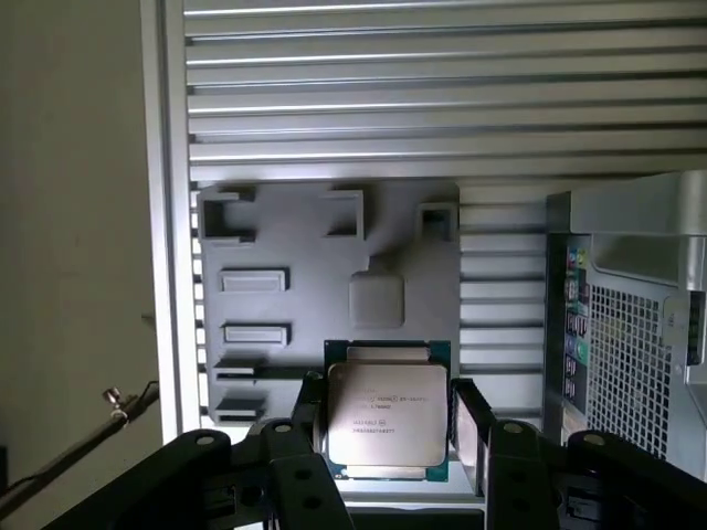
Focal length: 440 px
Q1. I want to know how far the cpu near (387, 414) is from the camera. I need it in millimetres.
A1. It's roughly 138 millimetres from the lens.

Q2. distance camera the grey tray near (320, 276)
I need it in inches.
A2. It's roughly 14.1 inches from the lens.

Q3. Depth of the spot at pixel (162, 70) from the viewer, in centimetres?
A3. Estimated at 35.8 centimetres.

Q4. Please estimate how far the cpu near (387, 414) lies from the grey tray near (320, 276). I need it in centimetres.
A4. 22.7 centimetres

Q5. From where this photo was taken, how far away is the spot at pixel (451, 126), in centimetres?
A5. I'd say 35.1 centimetres.

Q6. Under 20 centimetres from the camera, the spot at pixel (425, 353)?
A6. yes

